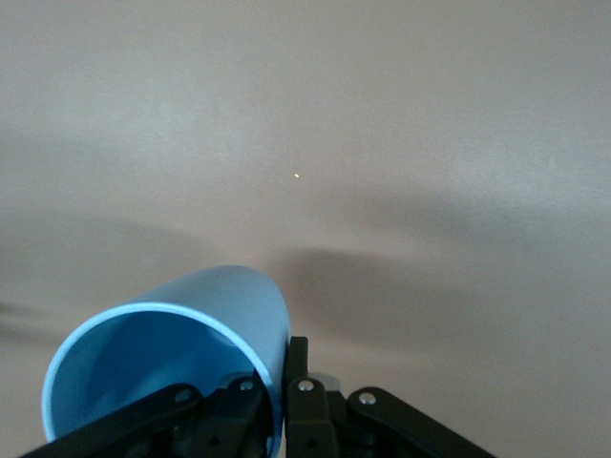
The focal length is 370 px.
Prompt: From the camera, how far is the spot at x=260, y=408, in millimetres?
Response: Approx. 112 millimetres.

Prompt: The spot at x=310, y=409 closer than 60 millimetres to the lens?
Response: No.

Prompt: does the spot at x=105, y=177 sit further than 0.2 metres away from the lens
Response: Yes.

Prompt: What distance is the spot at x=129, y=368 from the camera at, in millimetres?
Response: Approx. 156 millimetres.

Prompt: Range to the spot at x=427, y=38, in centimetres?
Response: Approx. 27.9 centimetres.

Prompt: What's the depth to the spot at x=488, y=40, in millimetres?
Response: Approx. 279 millimetres.

